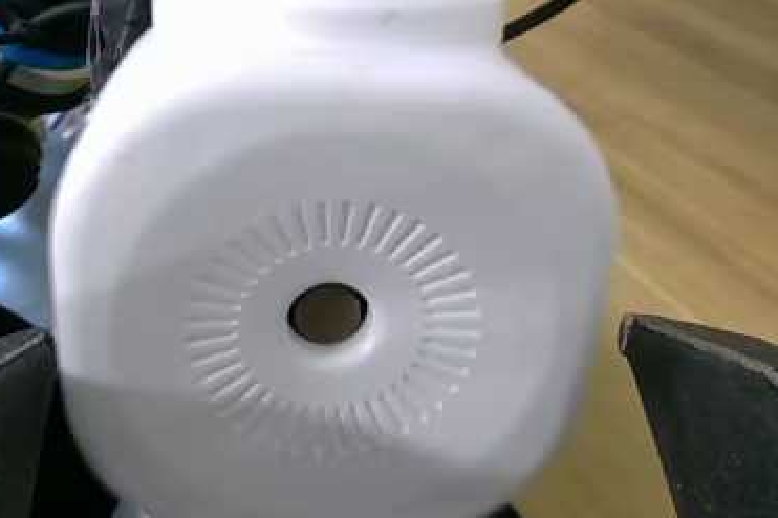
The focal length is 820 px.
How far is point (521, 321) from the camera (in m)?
0.090
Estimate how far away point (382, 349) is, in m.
0.091
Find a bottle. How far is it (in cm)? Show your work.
Position in the image: (332, 225)
Edges: (59, 189), (611, 189)
Size in pixels = 611 − 59 = 552 px
True size ≈ 5.7 cm
Distance = focal length × true size / size in pixels = 820 × 5.7 / 552 = 8.5 cm
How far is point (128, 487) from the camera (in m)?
0.097
